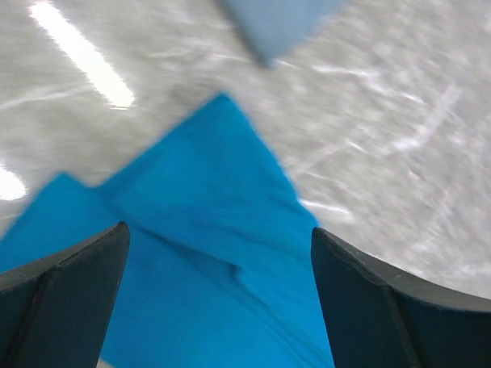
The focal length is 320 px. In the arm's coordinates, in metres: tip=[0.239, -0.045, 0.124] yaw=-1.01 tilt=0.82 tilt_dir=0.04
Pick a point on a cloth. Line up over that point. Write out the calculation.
Cloth: pixel (217, 308)
Spot straight below the gripper: (156, 192)
Error right in the image ~ 0.053 m
Error up in the image ~ -0.115 m
Image right, in the arm's axes = (cos(yaw), sin(yaw)) = (cos(-1.01), sin(-1.01)) = (0.532, -0.847)
Image up, in the arm's axes = (-sin(yaw), cos(yaw)) = (0.847, 0.532)
Move = error right * image right + error up * image up = 0.053 * (0.532, -0.847) + (-0.115) * (0.847, 0.532) = (-0.069, -0.106) m
New position = tip + move = (0.239, -0.045) + (-0.069, -0.106) = (0.170, -0.151) m
Distance to move = sqrt((-0.069)**2 + (-0.106)**2) = 0.126 m
Lined up already (within 0.02 m)? 0.126 >= 0.02, so no
